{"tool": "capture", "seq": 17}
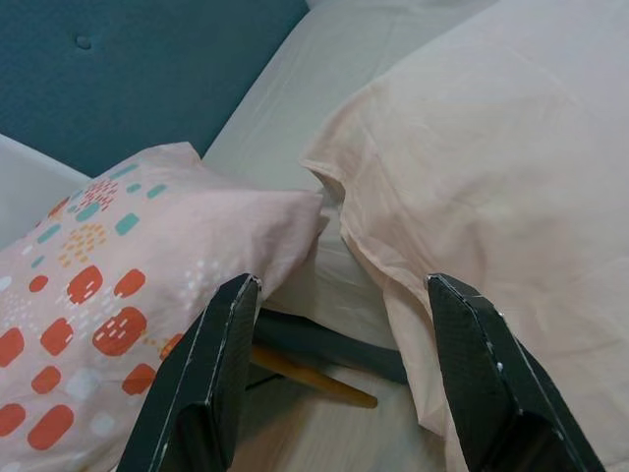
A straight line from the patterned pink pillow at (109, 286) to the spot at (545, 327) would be 343mm long.
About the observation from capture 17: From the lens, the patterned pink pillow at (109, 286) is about 364mm away.
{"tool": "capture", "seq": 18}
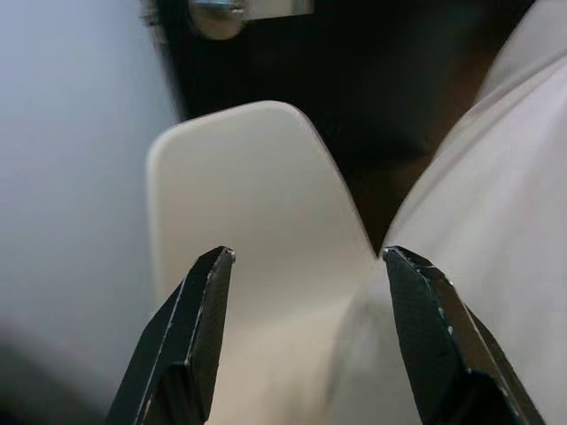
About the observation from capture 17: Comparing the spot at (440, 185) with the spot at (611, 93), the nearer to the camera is the spot at (611, 93).
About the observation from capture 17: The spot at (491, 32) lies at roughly 282mm from the camera.
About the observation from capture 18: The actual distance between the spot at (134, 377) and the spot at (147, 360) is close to 4mm.
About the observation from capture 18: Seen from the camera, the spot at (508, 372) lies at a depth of 68mm.
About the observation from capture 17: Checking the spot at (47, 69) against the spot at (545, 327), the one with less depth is the spot at (545, 327).
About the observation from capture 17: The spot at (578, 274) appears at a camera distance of 201mm.
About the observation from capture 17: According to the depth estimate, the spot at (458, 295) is 94mm from the camera.
